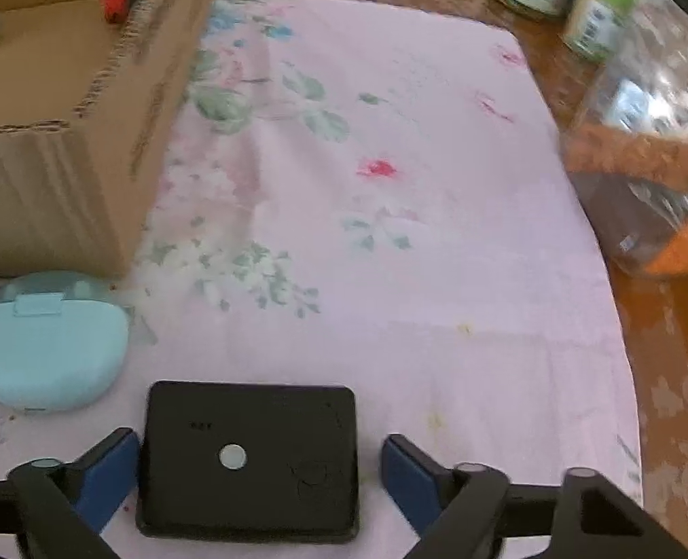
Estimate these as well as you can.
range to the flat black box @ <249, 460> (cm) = 14
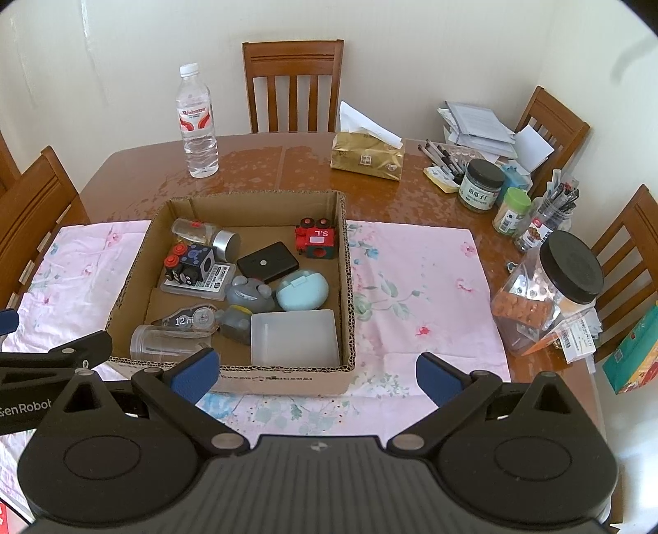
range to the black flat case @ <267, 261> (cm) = 38
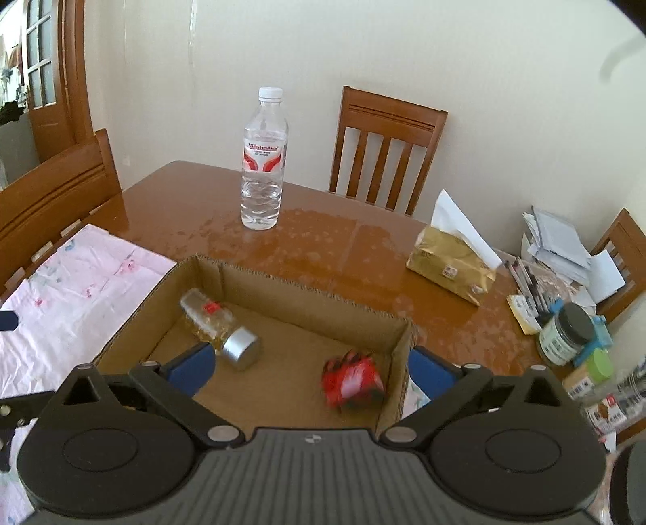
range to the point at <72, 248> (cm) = 39
